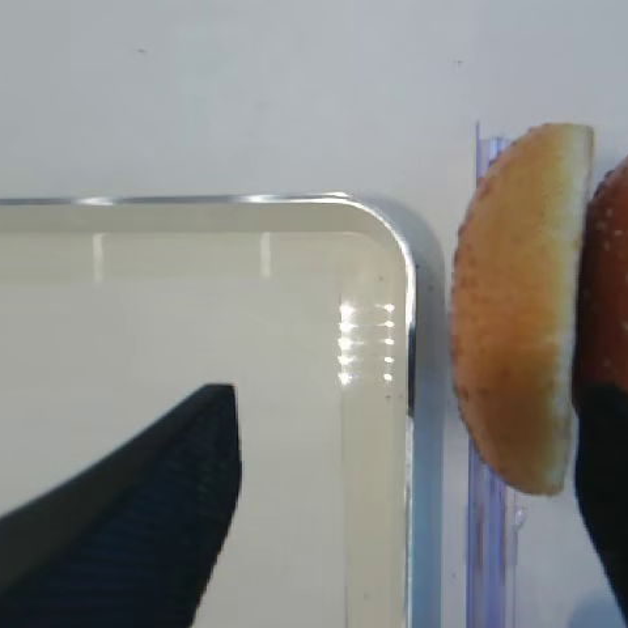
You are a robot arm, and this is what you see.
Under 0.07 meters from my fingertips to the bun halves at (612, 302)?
yes
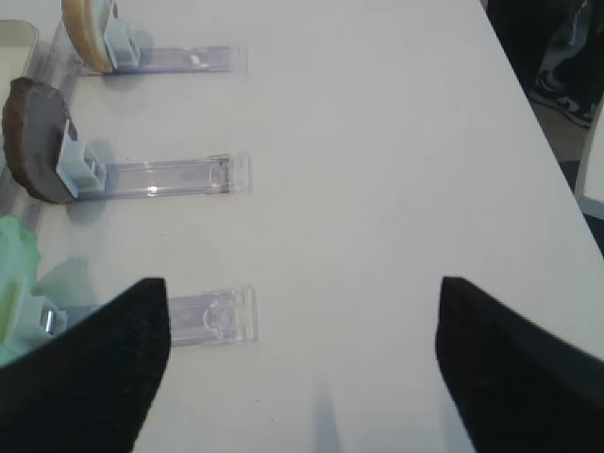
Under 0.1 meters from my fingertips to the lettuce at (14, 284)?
no
